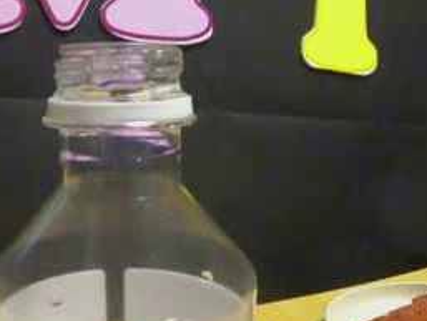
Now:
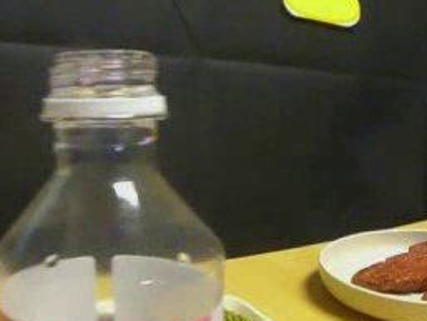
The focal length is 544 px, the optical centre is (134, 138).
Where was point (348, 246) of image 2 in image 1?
[354, 299]
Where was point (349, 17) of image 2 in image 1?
[367, 66]
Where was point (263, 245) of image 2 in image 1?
[277, 293]
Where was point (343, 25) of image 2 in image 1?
[360, 74]
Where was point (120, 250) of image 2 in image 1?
moved
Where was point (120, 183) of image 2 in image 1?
moved
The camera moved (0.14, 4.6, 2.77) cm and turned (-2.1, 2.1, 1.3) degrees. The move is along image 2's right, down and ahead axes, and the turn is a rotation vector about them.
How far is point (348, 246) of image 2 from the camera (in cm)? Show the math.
Match in image 1: (354, 299)
Lens distortion: too large to triangulate
Estimated depth ~ 49.2 cm
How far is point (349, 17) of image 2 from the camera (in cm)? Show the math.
Match in image 1: (367, 66)
Lens distortion: too large to triangulate
Estimated depth ~ 80.9 cm
